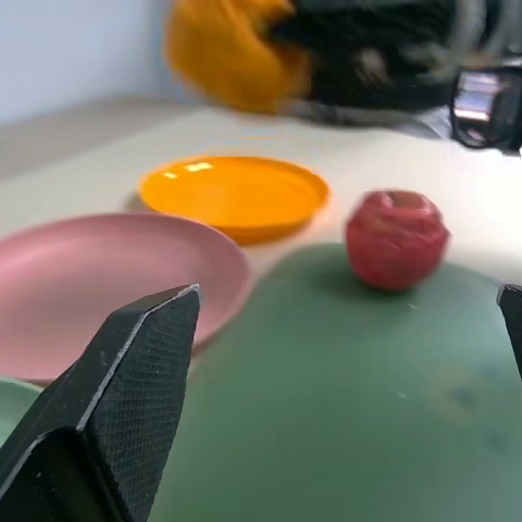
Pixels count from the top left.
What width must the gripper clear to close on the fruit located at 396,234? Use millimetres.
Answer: Best guess: 74 mm.
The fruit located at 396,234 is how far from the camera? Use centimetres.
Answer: 29.0 cm from the camera.
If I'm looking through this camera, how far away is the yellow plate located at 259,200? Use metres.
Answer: 0.467 m from the camera.
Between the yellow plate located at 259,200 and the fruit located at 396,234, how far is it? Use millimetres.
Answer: 216 mm
